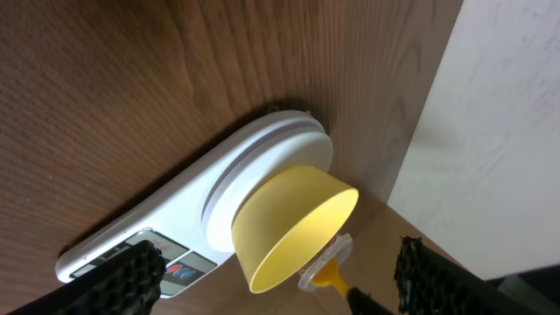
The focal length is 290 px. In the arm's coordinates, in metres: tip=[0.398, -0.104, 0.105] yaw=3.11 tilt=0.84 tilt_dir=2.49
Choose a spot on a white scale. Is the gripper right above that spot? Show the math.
White scale: at (184, 217)
Spot straight below the gripper: (131, 91)
Offset right in the picture ≈ -0.010 m (measured parallel to the ground, though from here the point appears right of the landing spot)
Offset up in the picture ≈ -0.089 m
Picture right, in the arm's axes = (cos(yaw), sin(yaw)) = (cos(3.11), sin(3.11)) = (-1.000, 0.032)
Picture up, in the arm's axes = (-sin(yaw), cos(yaw)) = (-0.032, -1.000)
Move = offset right · picture right + offset up · picture up = -0.010 · (-1.000, 0.032) + (-0.089) · (-0.032, -1.000) = (0.013, 0.089) m
Goal = tip + move = (0.398, -0.104) + (0.013, 0.089) = (0.411, -0.015) m
Length of the move = √(0.013² + 0.089²) = 0.090 m
Lined up (within 0.02 m)? 0.090 ≥ 0.02, so no
